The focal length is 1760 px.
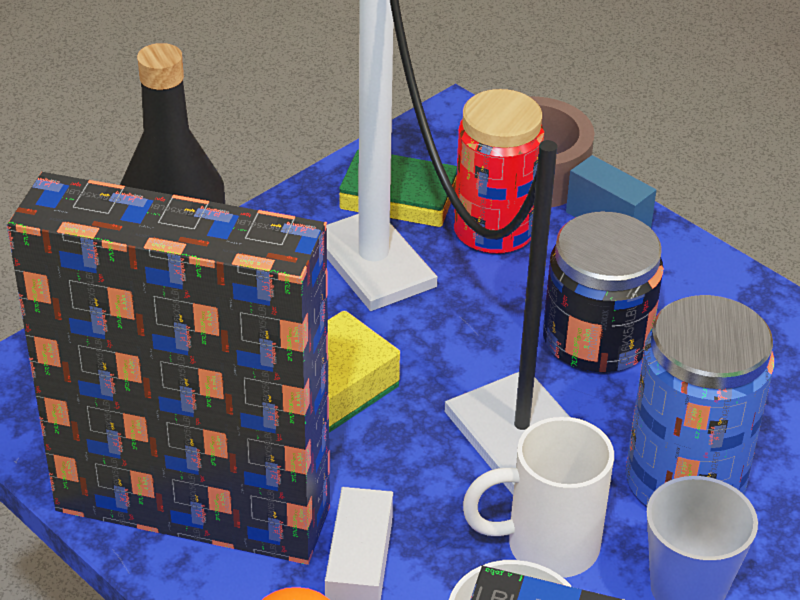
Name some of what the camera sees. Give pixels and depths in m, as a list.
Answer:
- jar (602, 291): 1.338 m
- sponge (407, 190): 1.525 m

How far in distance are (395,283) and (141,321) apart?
36.4 cm

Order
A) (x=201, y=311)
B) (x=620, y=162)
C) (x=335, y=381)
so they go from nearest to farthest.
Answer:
(x=201, y=311) < (x=335, y=381) < (x=620, y=162)

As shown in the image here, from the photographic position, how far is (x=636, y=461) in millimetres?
1276

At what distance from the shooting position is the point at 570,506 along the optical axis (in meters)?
1.191

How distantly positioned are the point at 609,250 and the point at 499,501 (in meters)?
0.214

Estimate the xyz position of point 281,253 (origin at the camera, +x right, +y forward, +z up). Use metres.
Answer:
(-0.073, 1.080, 0.029)

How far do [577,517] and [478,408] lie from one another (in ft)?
0.555

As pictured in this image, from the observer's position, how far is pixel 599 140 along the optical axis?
2677 millimetres

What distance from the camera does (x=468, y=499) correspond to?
1.213m

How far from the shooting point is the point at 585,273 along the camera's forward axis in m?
1.332

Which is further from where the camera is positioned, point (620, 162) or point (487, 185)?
point (620, 162)

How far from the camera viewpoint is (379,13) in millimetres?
1306

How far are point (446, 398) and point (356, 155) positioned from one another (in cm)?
28.9

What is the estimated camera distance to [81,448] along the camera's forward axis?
4.013 feet

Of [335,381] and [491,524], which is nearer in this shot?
[491,524]

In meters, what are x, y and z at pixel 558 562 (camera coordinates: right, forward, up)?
(0.111, 1.230, -0.184)

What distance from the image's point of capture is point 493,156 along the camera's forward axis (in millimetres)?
1426
